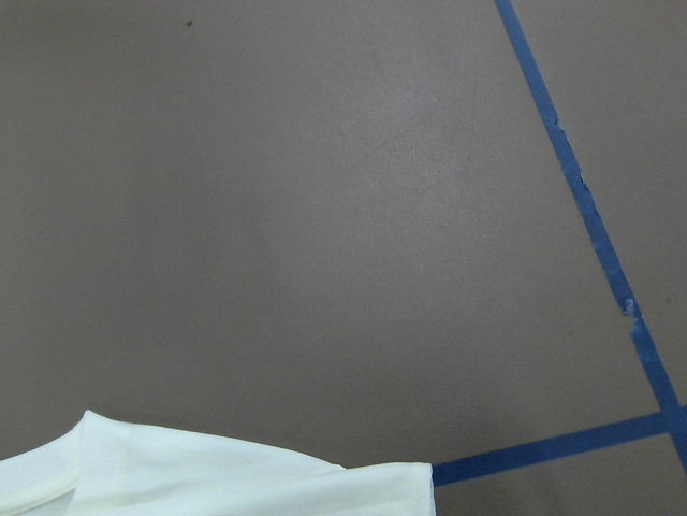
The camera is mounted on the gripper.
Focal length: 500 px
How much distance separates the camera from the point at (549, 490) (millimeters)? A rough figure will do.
As far as I can tell, the point at (549, 490) is 241 mm from the camera.
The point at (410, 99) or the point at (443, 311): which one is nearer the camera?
Looking at the point at (410, 99) and the point at (443, 311), the camera sits closer to the point at (443, 311).
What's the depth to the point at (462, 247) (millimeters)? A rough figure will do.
The camera is separated from the point at (462, 247) by 284 mm.
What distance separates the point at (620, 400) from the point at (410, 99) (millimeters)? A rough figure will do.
Measured in 3D, the distance from the point at (620, 400) to the point at (410, 99) is 211 mm.
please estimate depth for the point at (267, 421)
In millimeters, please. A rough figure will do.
The point at (267, 421) appears at a camera distance of 263 mm.
